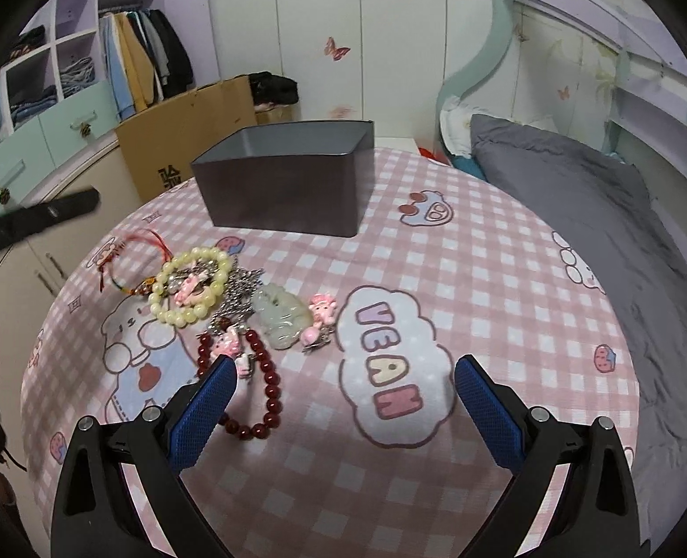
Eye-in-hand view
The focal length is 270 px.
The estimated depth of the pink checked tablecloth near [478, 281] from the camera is 16.8 centimetres.
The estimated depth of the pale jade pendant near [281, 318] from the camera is 15.1 centimetres.
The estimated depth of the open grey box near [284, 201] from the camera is 19.6 centimetres.
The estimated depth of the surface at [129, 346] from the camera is 14.5 centimetres.
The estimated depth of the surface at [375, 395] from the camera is 12.3 centimetres.
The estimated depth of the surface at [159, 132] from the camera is 62.2 centimetres.
